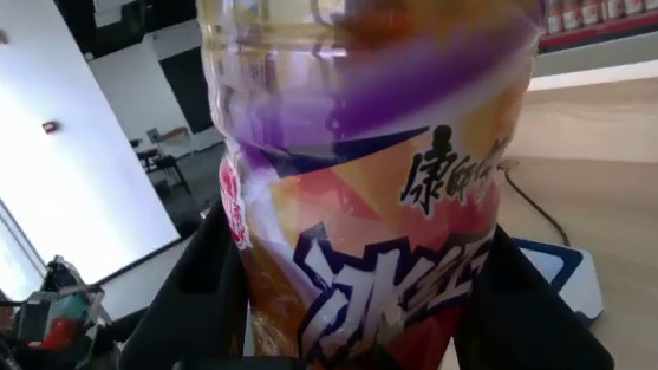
For this image, determine the depth of the surface at (x=111, y=137).
Options: 1.11m | 7.91m | 4.11m | 2.14m
2.14m
For this image, determine the depth of the surface at (x=79, y=82).
Options: 0.94m | 0.44m | 2.04m
2.04m
For this image, determine the depth of the surface at (x=421, y=140).
Options: 0.06m | 0.03m
0.06m
For this image, determine the depth of the surface at (x=352, y=317).
Options: 0.08m | 0.15m | 0.02m | 0.04m
0.08m
